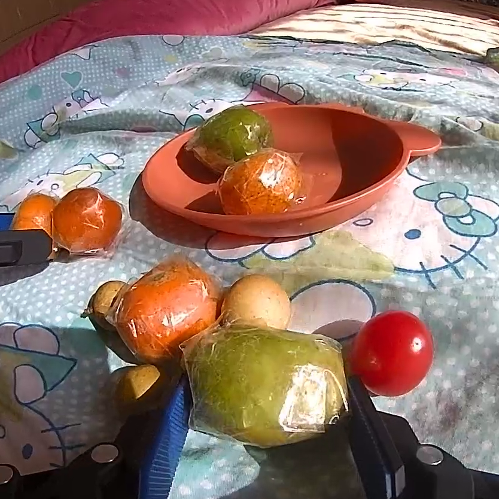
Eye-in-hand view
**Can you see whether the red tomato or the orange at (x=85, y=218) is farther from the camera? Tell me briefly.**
The orange, by depth.

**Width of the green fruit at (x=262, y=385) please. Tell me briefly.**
Just about 45 mm.

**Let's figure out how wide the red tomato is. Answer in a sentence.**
I'd say 26 mm.

